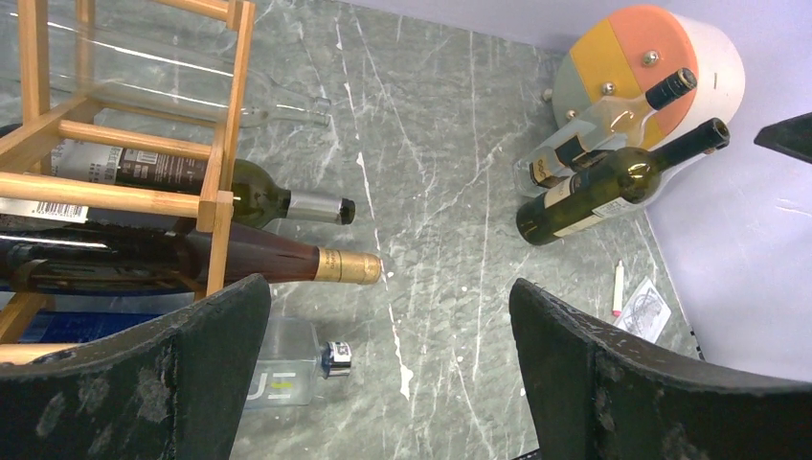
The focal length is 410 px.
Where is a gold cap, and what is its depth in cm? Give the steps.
Location: (345, 265)
Endpoints: (347, 282), (350, 252)
Apparent size = sqrt((350 - 347)^2 + (282 - 252)^2) = 30 px
Real size: about 2.7 cm
Distance = focal length * real size / apparent size = 410 * 2.7 / 30 = 36.9 cm
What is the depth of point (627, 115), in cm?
53.3
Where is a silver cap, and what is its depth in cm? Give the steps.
Location: (336, 358)
Endpoints: (336, 341), (336, 376)
Apparent size = 376 - 341 = 35 px
Real size: about 3.1 cm
Distance = focal length * real size / apparent size = 410 * 3.1 / 35 = 36.3 cm
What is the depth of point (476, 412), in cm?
51.9
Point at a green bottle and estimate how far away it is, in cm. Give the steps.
Location: (607, 191)
Endpoints: (524, 238), (724, 123)
Apparent size = sqrt((724 - 524)^2 + (238 - 123)^2) = 231 px
Real size: about 28.9 cm
Distance = focal length * real size / apparent size = 410 * 28.9 / 231 = 51.3 cm
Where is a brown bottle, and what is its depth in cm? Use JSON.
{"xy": [97, 258], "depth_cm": 26.2}
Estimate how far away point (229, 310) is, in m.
0.11
